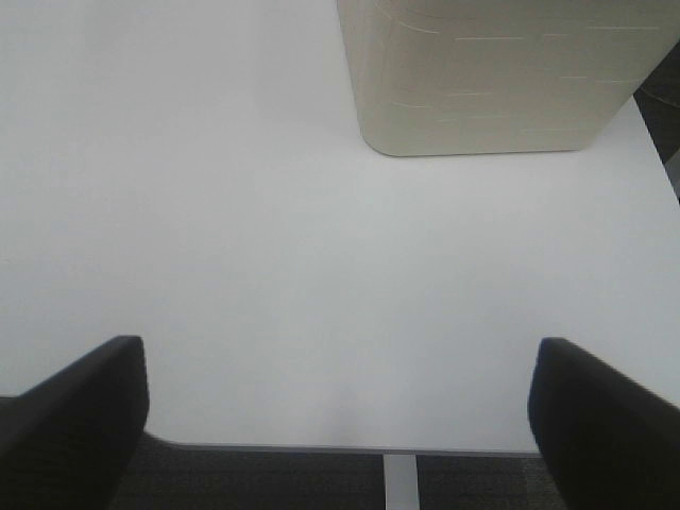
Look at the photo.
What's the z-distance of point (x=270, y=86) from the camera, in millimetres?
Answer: 489
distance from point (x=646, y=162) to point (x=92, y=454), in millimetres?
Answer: 506
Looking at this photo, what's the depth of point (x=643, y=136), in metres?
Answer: 0.494
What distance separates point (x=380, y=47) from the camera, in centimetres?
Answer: 36.1
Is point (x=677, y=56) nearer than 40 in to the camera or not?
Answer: No
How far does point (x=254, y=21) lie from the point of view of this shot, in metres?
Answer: 0.535
